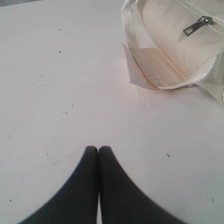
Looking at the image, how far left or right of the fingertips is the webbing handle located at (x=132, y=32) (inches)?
For the webbing handle located at (x=132, y=32): 3 inches to the right.
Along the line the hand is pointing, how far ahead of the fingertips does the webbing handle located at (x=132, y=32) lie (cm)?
The webbing handle located at (x=132, y=32): 37 centimeters.
